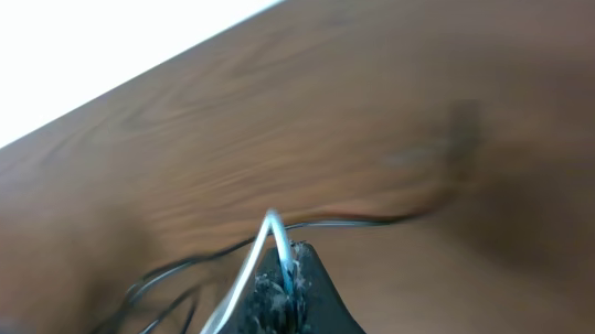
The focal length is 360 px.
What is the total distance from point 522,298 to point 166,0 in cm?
50.3

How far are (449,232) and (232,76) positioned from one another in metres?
0.331

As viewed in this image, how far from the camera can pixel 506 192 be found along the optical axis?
27.8cm

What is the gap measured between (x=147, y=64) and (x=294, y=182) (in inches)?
13.91

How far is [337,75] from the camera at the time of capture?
39.9cm

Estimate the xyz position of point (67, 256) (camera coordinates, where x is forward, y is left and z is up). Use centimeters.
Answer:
(45.8, 30.3, -11.8)

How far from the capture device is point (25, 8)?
1.480 ft

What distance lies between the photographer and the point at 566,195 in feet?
0.857

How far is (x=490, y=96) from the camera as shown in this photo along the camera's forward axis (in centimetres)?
31.6

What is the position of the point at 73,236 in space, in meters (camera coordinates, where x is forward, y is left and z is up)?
(0.470, 0.303, -0.094)

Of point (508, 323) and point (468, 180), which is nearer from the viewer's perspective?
point (508, 323)

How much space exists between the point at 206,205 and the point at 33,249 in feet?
1.002

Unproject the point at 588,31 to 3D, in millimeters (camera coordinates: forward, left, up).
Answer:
(305, -243, 114)

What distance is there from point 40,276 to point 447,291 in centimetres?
49.7

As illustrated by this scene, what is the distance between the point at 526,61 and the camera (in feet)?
1.039

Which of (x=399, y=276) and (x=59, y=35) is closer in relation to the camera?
(x=399, y=276)

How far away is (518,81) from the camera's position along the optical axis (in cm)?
31.1

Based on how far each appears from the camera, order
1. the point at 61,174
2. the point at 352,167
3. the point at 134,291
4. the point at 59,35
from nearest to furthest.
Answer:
the point at 352,167 < the point at 134,291 < the point at 59,35 < the point at 61,174

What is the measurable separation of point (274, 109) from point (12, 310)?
0.435 metres

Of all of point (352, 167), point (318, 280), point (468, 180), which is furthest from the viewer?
point (352, 167)

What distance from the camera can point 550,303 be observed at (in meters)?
0.239

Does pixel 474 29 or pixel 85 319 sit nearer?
pixel 474 29

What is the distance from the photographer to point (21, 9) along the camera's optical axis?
45.0cm
